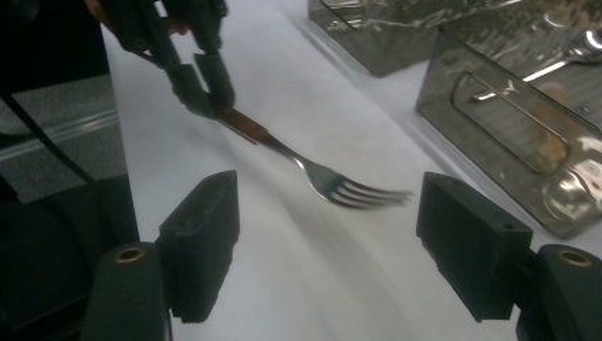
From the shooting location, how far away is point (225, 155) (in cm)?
25.0

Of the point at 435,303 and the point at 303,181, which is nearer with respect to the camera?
the point at 435,303

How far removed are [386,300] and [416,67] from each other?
0.781 ft

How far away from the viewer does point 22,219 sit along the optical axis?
0.258m

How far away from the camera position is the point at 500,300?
72 mm

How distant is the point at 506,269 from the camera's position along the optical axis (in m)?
0.069

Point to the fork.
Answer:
(313, 174)

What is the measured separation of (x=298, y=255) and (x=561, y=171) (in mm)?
163

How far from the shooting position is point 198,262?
0.067 m

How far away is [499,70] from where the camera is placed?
0.613 feet

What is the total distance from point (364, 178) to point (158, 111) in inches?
7.73

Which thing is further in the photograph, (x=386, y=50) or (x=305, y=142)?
(x=386, y=50)

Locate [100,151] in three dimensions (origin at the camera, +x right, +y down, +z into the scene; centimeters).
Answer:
(-71.9, -7.3, 110.1)

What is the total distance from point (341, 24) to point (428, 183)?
27.4 cm

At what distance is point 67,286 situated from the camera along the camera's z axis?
0.733 ft

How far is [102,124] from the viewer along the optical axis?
3.871 ft

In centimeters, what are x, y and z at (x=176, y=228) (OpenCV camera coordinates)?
(-2.7, 1.2, 6.7)

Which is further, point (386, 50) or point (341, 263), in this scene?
point (386, 50)
